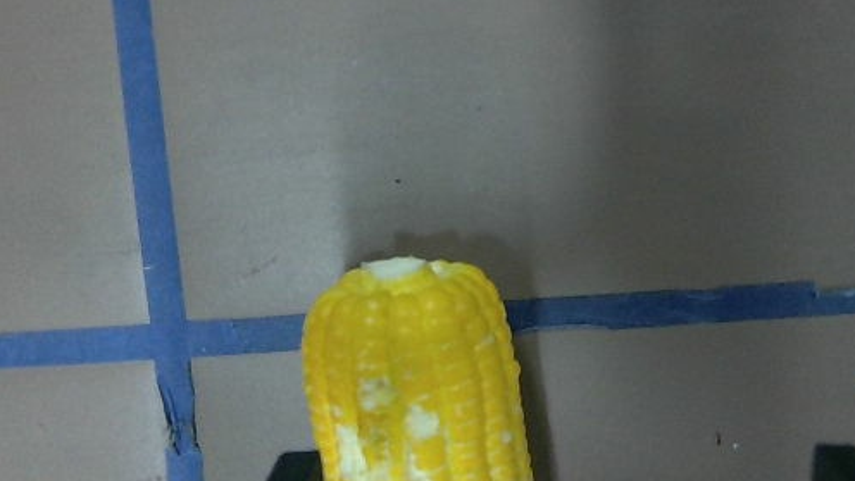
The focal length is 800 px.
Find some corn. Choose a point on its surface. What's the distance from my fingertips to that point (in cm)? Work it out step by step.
Where the fingertips would meet: pixel (561, 467), depth ≈ 16.0 cm
Corn: pixel (412, 368), depth ≈ 17.3 cm
Forward = object depth - fingertip depth = 17.3 - 16.0 = 1.3 cm
Right of the fingertips ≈ -3.1 cm
Down from the fingertips ≈ -1.7 cm
Distance = sqrt(forward^2 + right^2 + down^2) = sqrt(1.3^2 + (-3.1)^2 + (-1.7)^2) = 3.8 cm
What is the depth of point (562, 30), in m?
0.212
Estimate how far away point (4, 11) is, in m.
0.212
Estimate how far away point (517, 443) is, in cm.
18.7
